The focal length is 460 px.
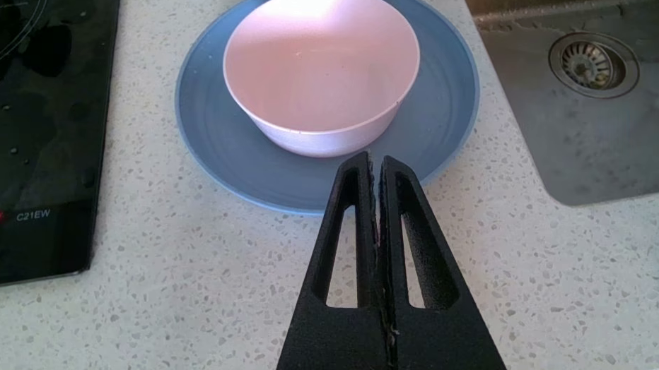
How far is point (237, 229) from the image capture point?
0.888ft

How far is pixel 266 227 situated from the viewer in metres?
0.271

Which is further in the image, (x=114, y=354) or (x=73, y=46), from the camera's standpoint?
(x=73, y=46)

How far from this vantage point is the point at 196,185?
286 millimetres

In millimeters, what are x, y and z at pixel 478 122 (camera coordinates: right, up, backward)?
(96, 40, -297)

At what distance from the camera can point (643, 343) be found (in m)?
0.230

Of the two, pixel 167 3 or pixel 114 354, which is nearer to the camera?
pixel 114 354

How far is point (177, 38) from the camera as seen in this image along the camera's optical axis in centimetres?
34.9

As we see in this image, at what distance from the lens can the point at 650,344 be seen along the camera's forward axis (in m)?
0.229

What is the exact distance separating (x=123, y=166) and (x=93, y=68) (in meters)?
0.093

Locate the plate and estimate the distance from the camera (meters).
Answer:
[437, 113], 0.282 meters

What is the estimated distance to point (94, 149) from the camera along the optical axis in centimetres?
29.7

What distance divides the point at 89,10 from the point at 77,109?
104 mm

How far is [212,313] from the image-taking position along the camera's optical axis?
248 millimetres

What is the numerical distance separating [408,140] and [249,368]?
6.09 inches

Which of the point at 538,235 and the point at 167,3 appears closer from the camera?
the point at 538,235

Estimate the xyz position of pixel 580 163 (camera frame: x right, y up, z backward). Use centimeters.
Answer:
(30.1, 2.6, -55.0)

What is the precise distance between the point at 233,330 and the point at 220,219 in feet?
0.217
